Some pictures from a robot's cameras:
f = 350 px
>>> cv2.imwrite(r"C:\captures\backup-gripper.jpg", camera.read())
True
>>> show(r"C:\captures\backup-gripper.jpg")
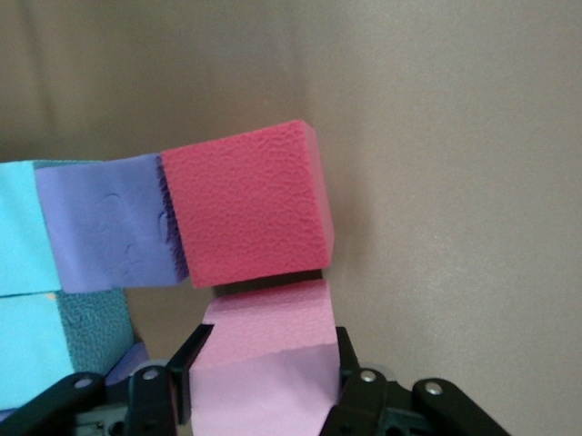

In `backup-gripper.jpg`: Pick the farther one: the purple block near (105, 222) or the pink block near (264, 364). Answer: The purple block.
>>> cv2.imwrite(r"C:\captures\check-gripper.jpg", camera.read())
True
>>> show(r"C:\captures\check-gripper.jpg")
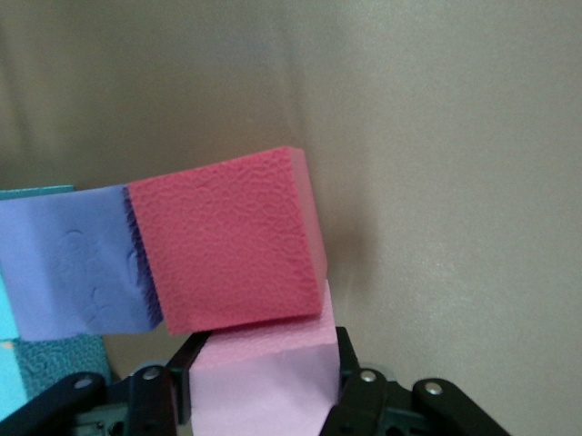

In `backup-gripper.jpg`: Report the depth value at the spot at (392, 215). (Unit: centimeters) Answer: 19.0 cm.
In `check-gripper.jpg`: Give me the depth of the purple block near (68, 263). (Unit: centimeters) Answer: 13.4 cm.
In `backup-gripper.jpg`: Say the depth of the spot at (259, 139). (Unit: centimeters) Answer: 13.5 cm.
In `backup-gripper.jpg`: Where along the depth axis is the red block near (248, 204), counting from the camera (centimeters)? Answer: 14.0 cm.
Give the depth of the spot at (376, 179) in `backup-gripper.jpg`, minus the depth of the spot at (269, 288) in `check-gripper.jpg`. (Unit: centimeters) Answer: 6.5 cm.
